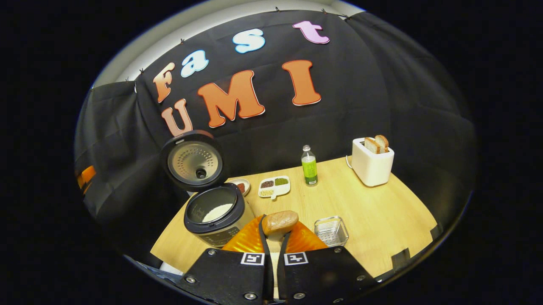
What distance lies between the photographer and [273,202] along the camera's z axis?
557mm

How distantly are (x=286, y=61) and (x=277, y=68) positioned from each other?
0.078m

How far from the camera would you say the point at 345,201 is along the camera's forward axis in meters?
0.437

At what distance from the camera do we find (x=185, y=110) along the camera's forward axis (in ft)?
2.434

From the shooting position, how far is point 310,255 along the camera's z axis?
63 mm

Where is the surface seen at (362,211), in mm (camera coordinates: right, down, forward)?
(308, 217, 355)

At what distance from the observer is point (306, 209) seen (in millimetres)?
462

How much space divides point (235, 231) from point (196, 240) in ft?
0.853

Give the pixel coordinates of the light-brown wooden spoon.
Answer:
(279, 222)

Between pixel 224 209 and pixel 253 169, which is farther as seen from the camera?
pixel 253 169

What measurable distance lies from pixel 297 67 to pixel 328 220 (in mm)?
829

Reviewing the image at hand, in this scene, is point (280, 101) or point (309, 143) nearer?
point (280, 101)

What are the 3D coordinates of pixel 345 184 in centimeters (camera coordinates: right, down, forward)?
(33.0, 14.7, 53.5)

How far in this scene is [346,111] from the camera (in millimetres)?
693

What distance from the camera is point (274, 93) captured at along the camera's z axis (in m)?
0.693

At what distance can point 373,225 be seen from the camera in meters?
0.272

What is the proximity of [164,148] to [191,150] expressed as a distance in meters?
0.101
